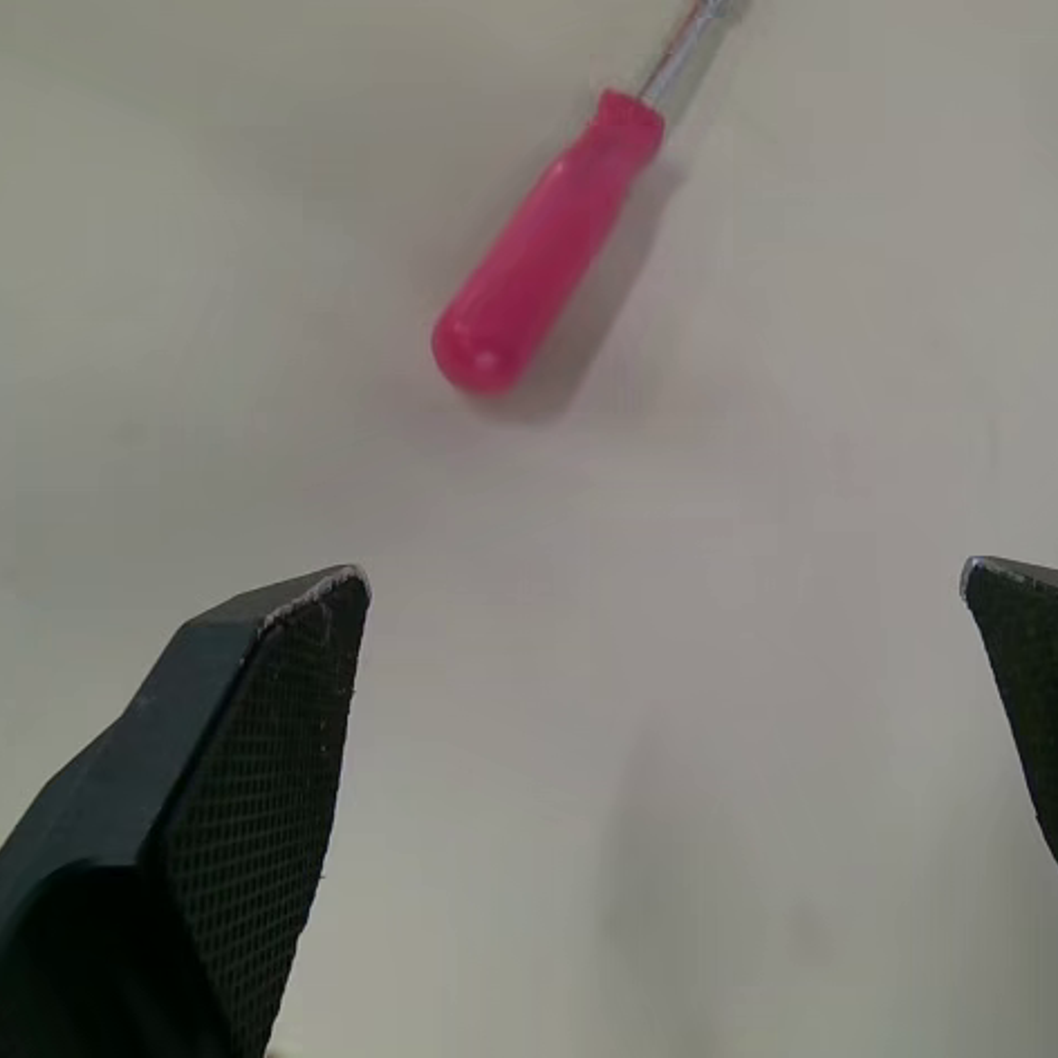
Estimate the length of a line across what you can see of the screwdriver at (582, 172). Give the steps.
Actual size ≈ 2.0 cm
Opposite edges: (558, 155), (628, 203)
Size in the image = √((628 − 558)² + (203 − 155)²) = 85 px
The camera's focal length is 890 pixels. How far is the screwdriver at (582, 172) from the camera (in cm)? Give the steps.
Distance from the camera = focal length × actual size / size in the image = 890 × 2.0 / 85 = 20.9 cm
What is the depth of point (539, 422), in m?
0.194
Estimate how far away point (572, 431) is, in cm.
19.5
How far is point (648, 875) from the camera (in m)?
0.168
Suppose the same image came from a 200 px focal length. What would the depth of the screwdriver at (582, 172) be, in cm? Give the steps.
Distance from the camera = focal length × actual size / size in the image = 200 × 2.0 / 85 = 4.7 cm
